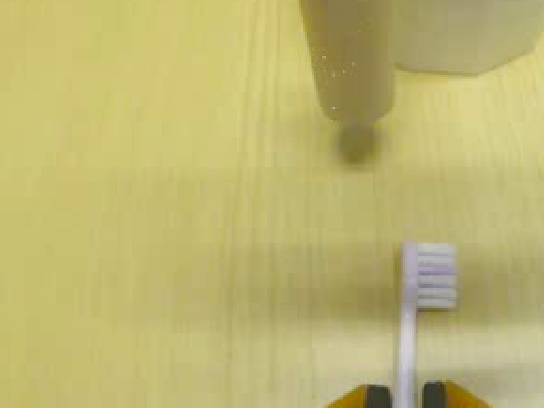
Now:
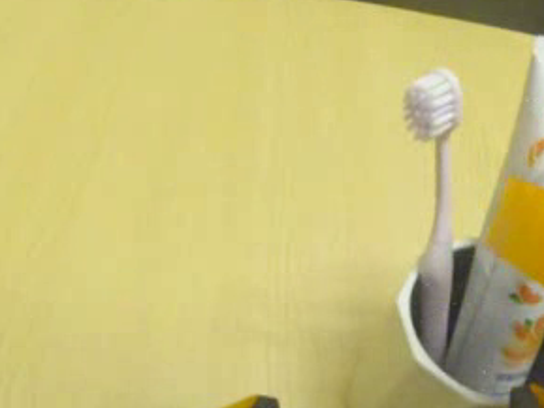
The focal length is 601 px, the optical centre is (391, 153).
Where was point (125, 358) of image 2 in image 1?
[127, 5]
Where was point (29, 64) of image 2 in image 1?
out of view
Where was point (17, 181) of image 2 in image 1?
out of view
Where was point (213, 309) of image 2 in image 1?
out of view
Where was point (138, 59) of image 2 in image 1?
out of view
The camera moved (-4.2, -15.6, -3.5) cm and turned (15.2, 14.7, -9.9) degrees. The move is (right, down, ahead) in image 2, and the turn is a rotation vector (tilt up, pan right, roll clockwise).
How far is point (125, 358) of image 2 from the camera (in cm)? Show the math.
Same point in image 1: (127, 5)
Lens distortion: too large to triangulate
Depth by eye ≈ 26.6 cm
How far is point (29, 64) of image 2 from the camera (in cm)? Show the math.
Same point in image 1: out of view, so can't triangulate
Depth by eye ≈ 41.6 cm
